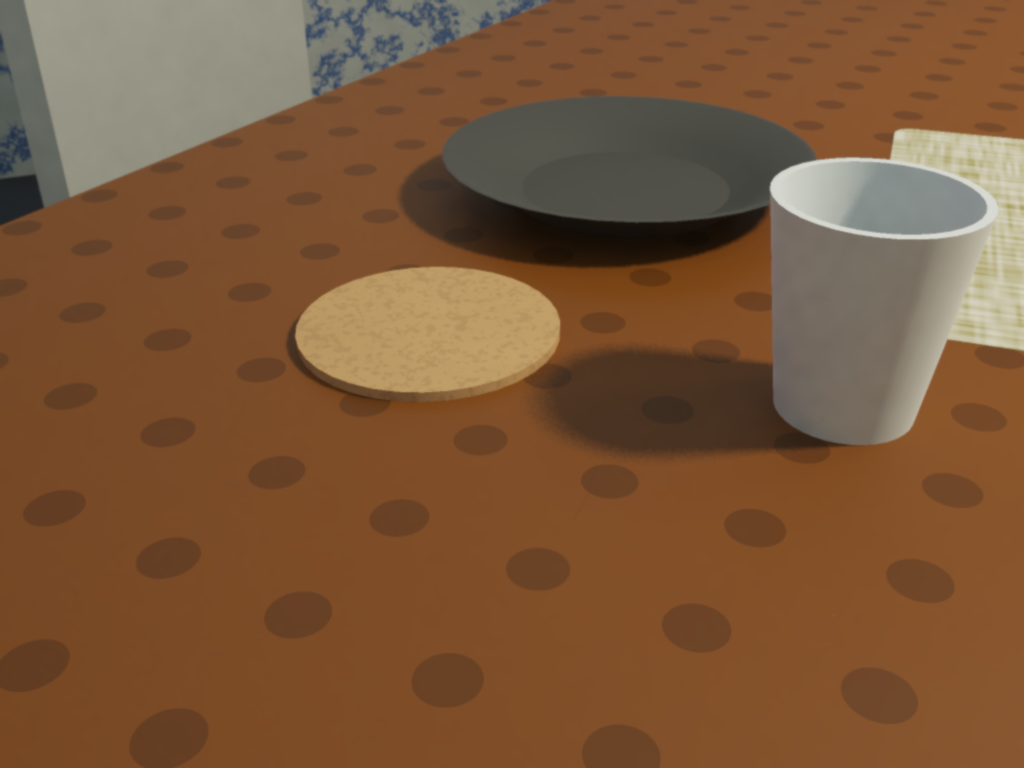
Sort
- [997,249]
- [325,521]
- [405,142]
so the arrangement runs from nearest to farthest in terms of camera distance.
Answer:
[325,521] < [997,249] < [405,142]

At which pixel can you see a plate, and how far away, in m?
(624, 162), 0.576 m

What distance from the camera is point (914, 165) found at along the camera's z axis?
0.357 m

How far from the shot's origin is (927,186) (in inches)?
13.96

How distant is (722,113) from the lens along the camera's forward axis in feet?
1.940

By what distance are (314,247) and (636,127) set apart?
0.686ft

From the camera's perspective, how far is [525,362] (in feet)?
1.295

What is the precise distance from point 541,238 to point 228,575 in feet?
0.824

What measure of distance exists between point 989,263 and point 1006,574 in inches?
8.51

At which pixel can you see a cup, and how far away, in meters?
(867, 289), 0.318 meters

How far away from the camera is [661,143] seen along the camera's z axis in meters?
0.591

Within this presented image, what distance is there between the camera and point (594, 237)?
19.74 inches

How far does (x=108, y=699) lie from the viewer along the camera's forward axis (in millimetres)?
264

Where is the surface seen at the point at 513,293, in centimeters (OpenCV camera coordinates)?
(0.1, -3.7, 44.3)

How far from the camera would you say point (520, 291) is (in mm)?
445

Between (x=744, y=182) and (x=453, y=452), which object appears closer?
(x=453, y=452)

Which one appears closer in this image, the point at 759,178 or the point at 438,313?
the point at 438,313

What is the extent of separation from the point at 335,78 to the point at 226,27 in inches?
47.88

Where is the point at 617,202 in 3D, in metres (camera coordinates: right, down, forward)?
(0.052, -0.089, 0.528)
